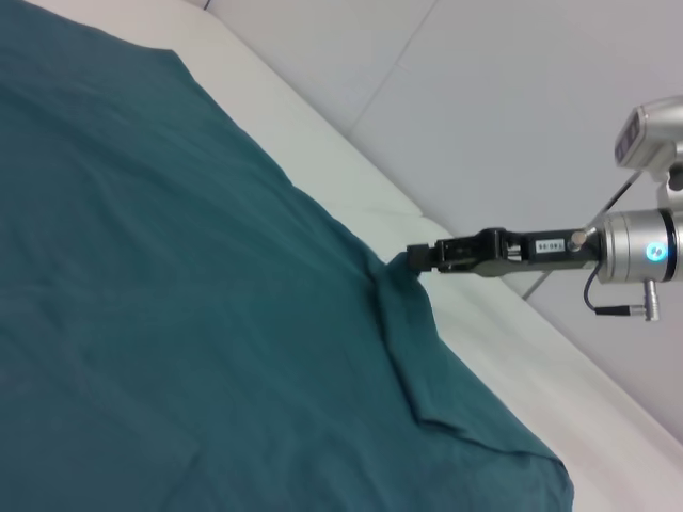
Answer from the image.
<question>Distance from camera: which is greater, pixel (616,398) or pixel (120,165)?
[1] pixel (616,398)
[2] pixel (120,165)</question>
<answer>[1]</answer>
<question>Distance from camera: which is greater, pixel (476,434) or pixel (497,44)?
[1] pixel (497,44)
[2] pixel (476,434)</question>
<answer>[1]</answer>
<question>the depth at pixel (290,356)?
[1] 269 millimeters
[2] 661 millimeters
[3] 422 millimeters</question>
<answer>[3]</answer>
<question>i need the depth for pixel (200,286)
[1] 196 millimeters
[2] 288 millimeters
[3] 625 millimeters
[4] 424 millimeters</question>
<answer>[4]</answer>
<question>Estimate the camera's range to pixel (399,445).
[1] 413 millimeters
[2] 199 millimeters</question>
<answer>[1]</answer>
